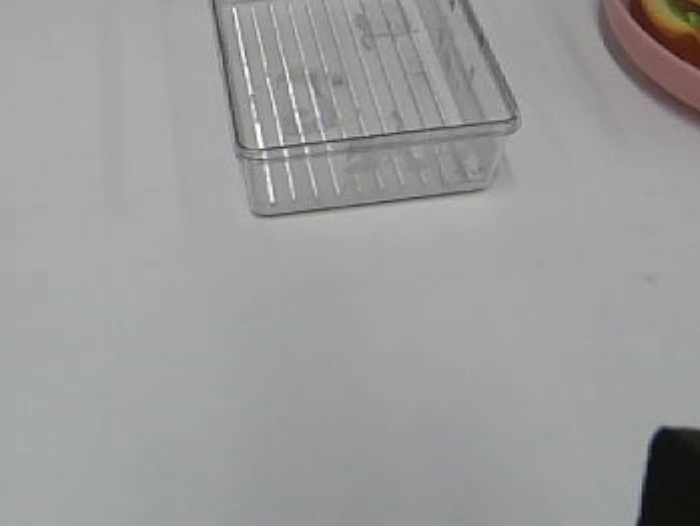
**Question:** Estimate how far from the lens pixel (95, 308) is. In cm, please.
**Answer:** Estimated at 44.1 cm.

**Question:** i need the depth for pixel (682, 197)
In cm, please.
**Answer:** Roughly 50.1 cm from the viewpoint.

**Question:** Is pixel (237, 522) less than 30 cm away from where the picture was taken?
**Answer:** no

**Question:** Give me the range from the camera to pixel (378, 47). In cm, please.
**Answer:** Maybe 56.7 cm.

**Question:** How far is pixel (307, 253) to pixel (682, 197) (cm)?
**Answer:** They're about 18.7 cm apart.

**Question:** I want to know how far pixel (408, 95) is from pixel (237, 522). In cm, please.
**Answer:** About 26.1 cm, straight-line.

